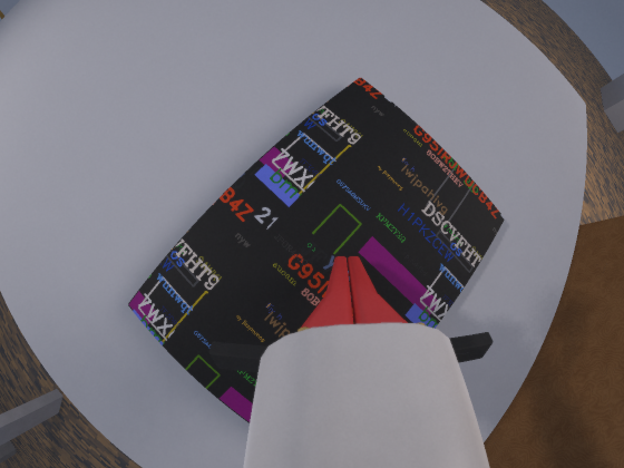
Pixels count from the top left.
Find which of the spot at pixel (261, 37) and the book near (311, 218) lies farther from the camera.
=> the spot at pixel (261, 37)
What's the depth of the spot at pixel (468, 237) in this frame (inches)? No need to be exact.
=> 6 in
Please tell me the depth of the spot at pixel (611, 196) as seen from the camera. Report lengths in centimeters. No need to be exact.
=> 104 cm
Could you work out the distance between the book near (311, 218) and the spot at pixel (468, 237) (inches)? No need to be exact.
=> 4 in
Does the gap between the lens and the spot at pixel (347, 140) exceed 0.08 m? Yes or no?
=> yes
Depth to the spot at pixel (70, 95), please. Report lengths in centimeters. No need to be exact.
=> 16 cm
